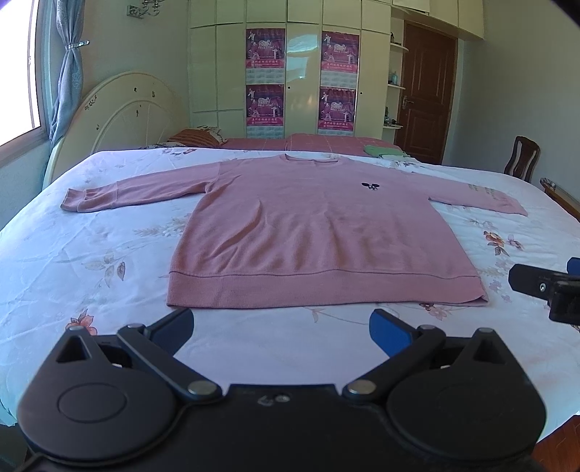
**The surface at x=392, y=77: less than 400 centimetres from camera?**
Yes.

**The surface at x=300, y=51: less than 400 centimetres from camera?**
Yes.

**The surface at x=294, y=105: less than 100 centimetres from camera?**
No.

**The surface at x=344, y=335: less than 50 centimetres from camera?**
Yes.

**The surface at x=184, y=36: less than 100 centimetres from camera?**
No.

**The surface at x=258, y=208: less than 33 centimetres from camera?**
No.

